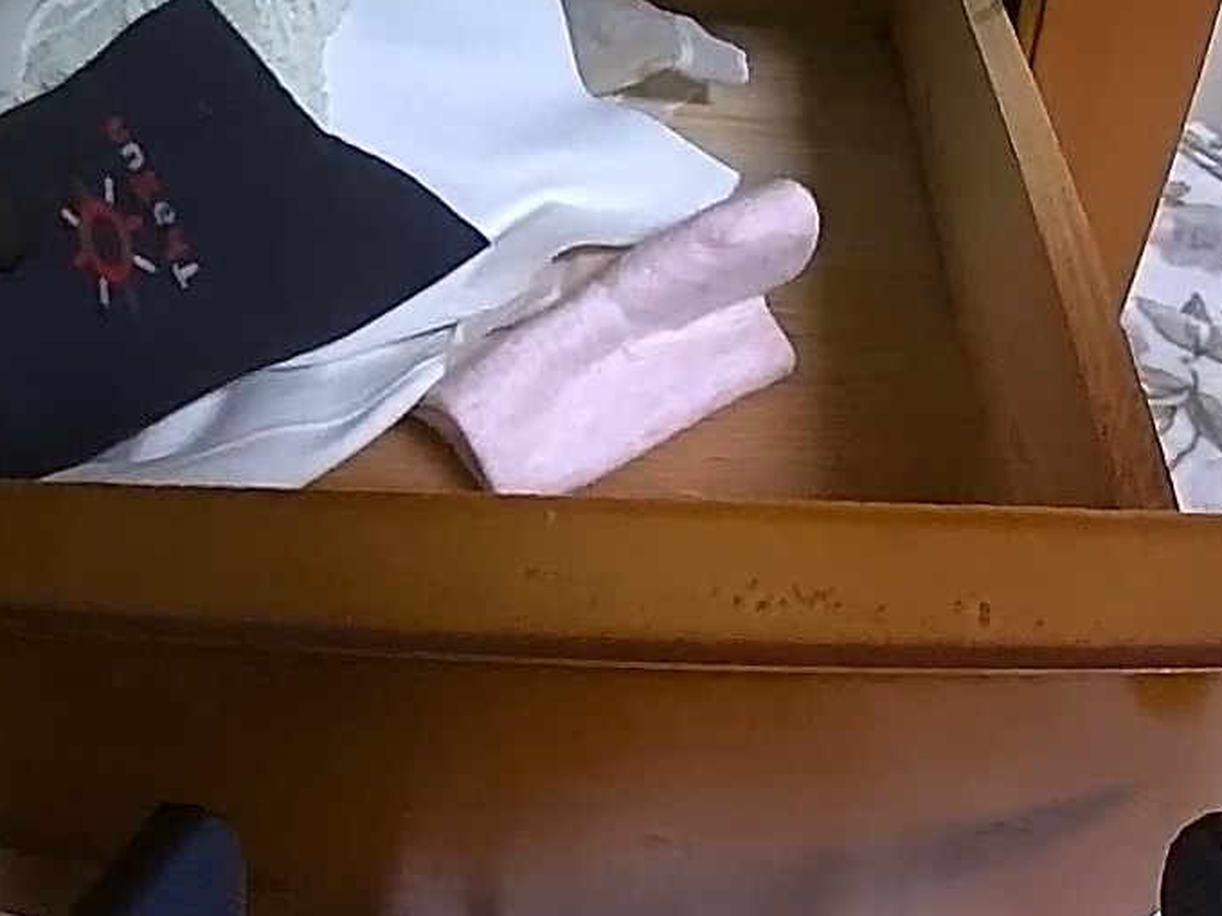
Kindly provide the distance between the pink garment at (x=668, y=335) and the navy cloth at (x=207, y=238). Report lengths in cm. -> ~10.1 cm
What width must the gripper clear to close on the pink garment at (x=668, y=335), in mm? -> ~36 mm
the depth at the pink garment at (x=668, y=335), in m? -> ~0.227 m
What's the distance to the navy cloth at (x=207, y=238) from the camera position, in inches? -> ~8.4 in
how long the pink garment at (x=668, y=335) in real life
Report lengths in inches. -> ~3.2 in
